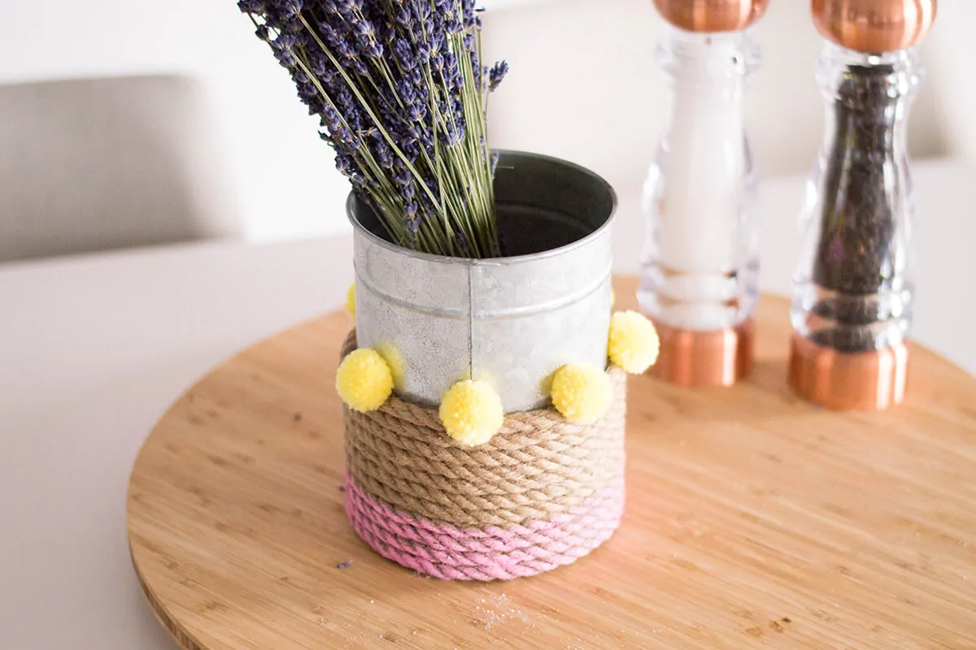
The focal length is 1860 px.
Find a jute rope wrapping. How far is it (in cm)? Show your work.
Position in the image: (483, 489)
Opposite edges: (346, 489), (621, 489)
Apparent span = 621 - 346 = 275 px
Actual span ~ 10.9 cm
Distance = focal length * actual span / apparent span = 1860 * 10.9 / 275 = 73.7 cm
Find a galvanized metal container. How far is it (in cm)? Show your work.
Position in the image: (497, 292)
Opposite edges: (360, 346), (610, 231)
Apparent span = sqrt((610 - 360)**2 + (346 - 231)**2) = 275 px
Actual span ~ 10.6 cm
Distance = focal length * actual span / apparent span = 1860 * 10.6 / 275 = 71.7 cm
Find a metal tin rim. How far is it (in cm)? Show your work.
Position in the image: (498, 260)
Opposite edges: (363, 235), (616, 205)
Apparent span = sqrt((616 - 363)**2 + (235 - 205)**2) = 255 px
Actual span ~ 9.8 cm
Distance = focal length * actual span / apparent span = 1860 * 9.8 / 255 = 71.5 cm
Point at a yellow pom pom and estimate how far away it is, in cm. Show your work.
Position in the image: (472, 412)
Opposite edges: (459, 381), (483, 444)
Apparent span = sqrt((483 - 459)**2 + (444 - 381)**2) = 67 px
Actual span ~ 2.5 cm
Distance = focal length * actual span / apparent span = 1860 * 2.5 / 67 = 69.4 cm
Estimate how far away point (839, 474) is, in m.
0.817
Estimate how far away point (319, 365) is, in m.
0.915
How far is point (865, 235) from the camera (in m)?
0.844
